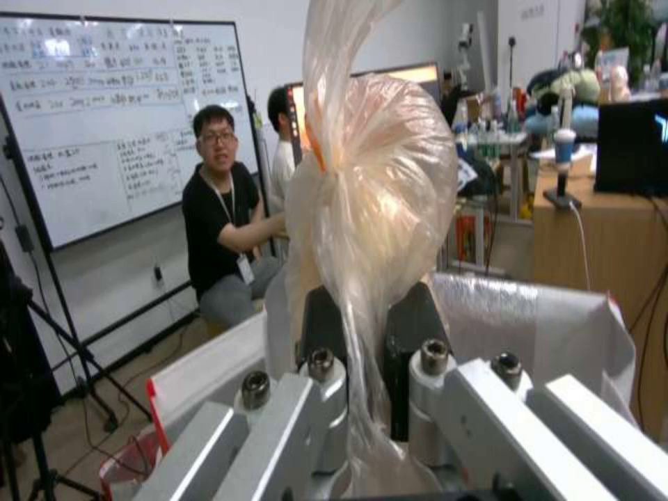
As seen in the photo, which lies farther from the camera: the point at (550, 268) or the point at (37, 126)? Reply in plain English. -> The point at (37, 126), by depth.
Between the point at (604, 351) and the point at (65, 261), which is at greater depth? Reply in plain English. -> The point at (65, 261) lies farther out.
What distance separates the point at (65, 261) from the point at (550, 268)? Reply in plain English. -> 2.62 meters
